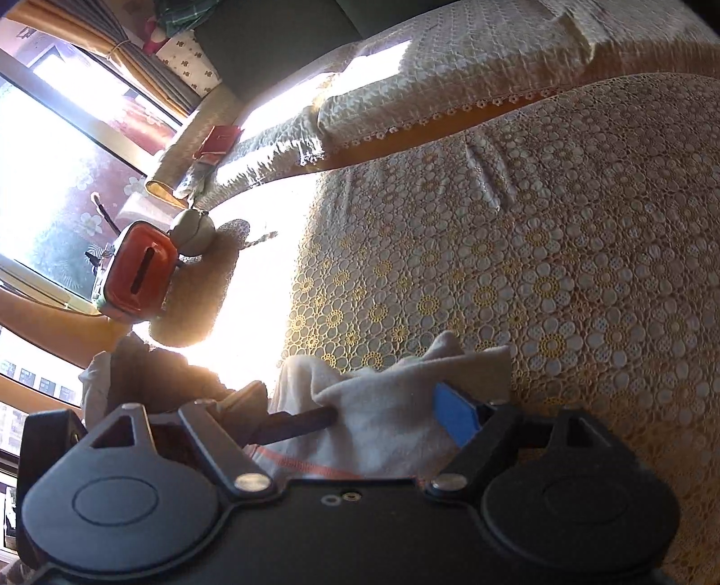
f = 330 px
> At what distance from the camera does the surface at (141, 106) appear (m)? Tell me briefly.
Relative to the camera, the surface at (141, 106) sits at a depth of 1.173 m.
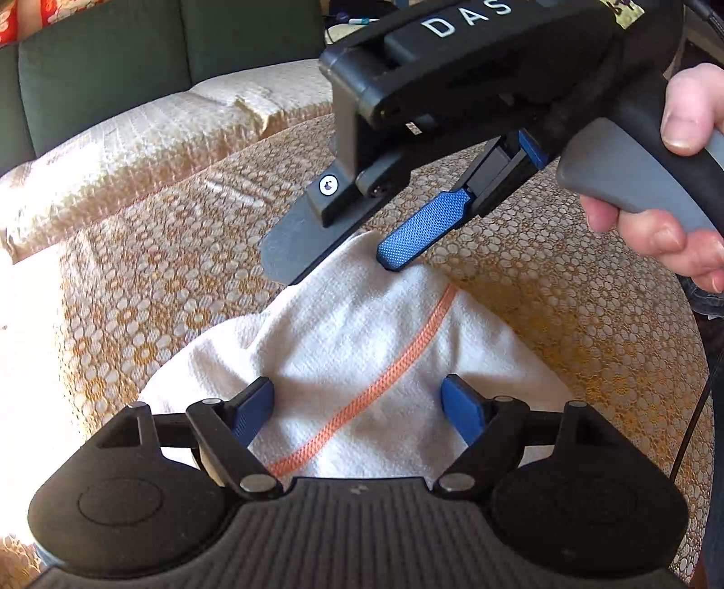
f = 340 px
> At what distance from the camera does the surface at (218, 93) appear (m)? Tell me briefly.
Relative to the camera, the surface at (218, 93) sits at a depth of 0.839 m.
